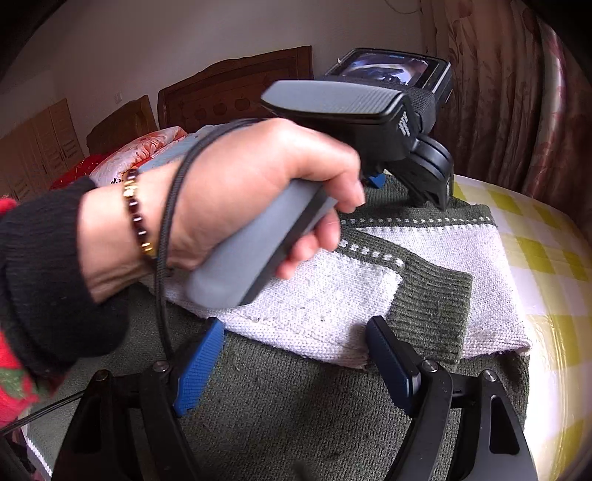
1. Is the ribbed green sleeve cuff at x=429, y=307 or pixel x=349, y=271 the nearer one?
the ribbed green sleeve cuff at x=429, y=307
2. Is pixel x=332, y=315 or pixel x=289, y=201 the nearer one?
pixel x=289, y=201
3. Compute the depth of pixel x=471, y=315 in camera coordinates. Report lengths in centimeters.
11.5 cm
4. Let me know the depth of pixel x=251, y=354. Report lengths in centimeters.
13.7 cm
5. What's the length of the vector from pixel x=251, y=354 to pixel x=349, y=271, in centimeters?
8.5 cm
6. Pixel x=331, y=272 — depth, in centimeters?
15.1 cm
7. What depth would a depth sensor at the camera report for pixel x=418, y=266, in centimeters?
14.4 cm
